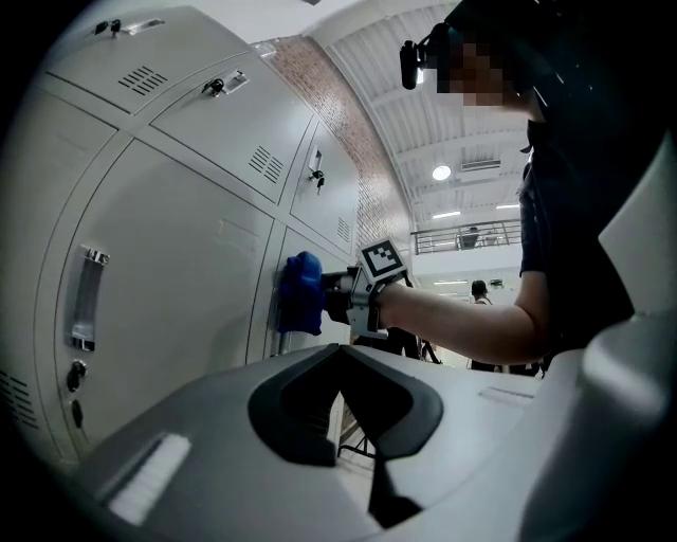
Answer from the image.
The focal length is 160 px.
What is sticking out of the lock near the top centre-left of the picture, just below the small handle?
Keys
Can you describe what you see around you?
A person in dark clothing, with a device strapped to their head, is reaching toward a bank of grey metal lockers with a gripper-like tool that has a black-and-white marker on it. A bunched-up blue item is at the end of the tool. Behind them are a brick wall, a high white ceiling with lights, an upper-level railing and someone in the background.
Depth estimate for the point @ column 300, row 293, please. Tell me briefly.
25.6 cm or so.
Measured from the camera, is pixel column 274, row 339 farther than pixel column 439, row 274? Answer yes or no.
no
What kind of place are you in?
An indoor space with a high ceiling
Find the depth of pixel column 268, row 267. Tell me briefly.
Close to 25.9 cm.
